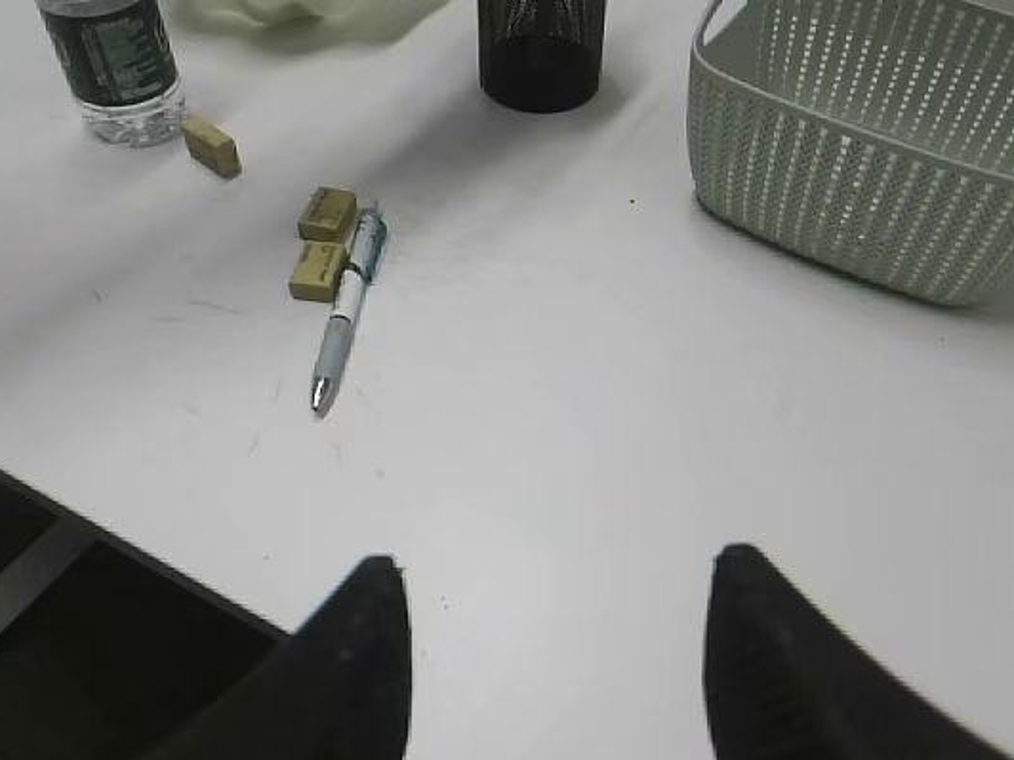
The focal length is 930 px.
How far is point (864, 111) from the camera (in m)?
0.567
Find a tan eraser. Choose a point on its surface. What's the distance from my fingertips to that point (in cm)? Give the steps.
Where the fingertips would meet: at (563, 618), depth ≈ 12.1 cm
Tan eraser: at (328, 218), depth ≈ 48.9 cm
Ahead = object depth - fingertip depth = 48.9 - 12.1 = 36.8 cm
Right of the fingertips ≈ -12.6 cm
Down from the fingertips ≈ -13.2 cm
Straight-line distance = √(ahead² + right² + down²) = √(36.8² + (-12.6)² + (-13.2)²) = 41.1 cm
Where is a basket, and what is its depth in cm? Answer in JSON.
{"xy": [955, 172], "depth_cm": 41.8}
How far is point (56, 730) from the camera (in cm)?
103.1
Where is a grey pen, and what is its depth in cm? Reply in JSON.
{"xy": [370, 229], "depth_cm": 49.8}
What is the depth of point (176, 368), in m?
0.437
